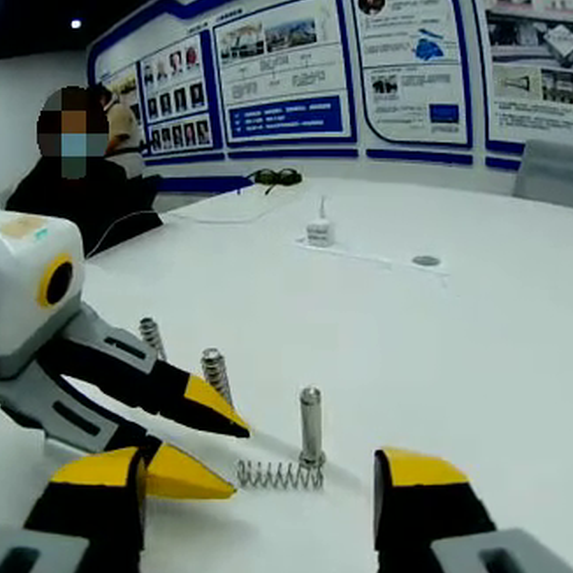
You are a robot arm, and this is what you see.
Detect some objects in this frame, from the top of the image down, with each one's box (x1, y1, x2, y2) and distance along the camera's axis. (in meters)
- blue white wall poster: [141, 35, 214, 156], 3.131 m
- small white bottle: [306, 197, 334, 248], 0.558 m
- metal spring: [139, 318, 167, 360], 0.288 m
- metal spring: [202, 348, 234, 406], 0.239 m
- silver metal pin: [299, 387, 325, 469], 0.207 m
- metal spring: [237, 461, 323, 490], 0.205 m

